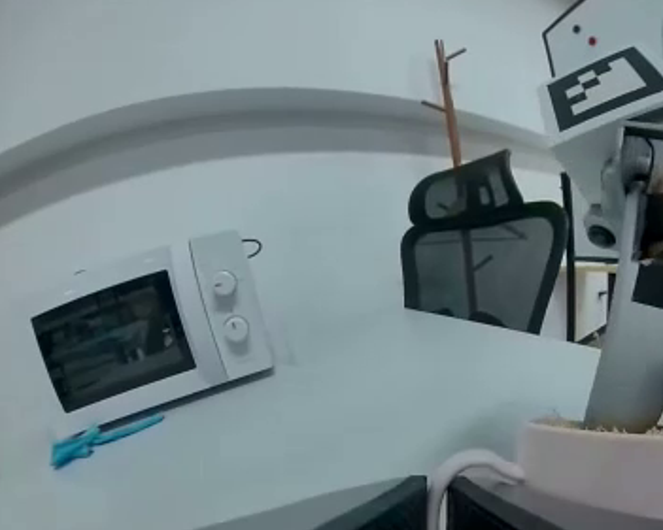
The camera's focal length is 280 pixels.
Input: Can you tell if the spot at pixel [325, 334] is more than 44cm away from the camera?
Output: yes
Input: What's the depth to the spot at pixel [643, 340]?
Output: 5.1cm
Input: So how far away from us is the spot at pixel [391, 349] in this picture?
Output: 49.7cm
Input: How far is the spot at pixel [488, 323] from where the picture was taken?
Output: 59.2cm
